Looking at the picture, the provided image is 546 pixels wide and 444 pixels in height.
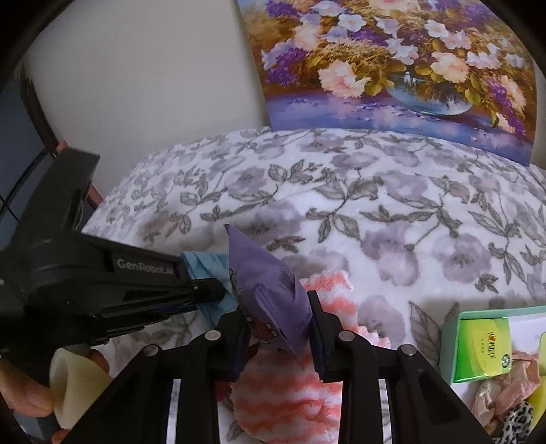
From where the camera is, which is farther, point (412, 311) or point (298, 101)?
point (298, 101)

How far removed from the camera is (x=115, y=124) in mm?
535

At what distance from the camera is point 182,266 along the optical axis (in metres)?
0.103

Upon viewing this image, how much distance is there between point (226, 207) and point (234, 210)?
1.8cm

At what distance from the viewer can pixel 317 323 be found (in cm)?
8.6

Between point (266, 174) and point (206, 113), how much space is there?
32.1cm

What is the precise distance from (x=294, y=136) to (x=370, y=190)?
20.0 centimetres

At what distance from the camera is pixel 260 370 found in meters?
0.109

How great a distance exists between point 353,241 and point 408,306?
0.081 m

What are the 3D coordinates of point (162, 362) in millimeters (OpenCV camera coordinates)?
(-44, 47, 62)

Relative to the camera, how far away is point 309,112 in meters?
0.333

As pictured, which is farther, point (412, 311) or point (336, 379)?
point (412, 311)

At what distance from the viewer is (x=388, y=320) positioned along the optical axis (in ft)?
0.456

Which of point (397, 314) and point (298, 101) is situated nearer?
point (397, 314)

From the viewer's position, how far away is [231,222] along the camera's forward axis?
23.1 centimetres

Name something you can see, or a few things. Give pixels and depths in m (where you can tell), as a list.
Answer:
- face mask (205,266): 0.178 m
- coral-and-white striped fluffy cloth (290,393): 0.101 m
- purple packet (270,294): 0.083 m
- green tissue pack (485,345)
- green-rimmed box (450,345)

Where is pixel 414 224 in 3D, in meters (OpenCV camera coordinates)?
(0.141, -0.016, 0.181)

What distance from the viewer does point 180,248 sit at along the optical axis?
0.784ft
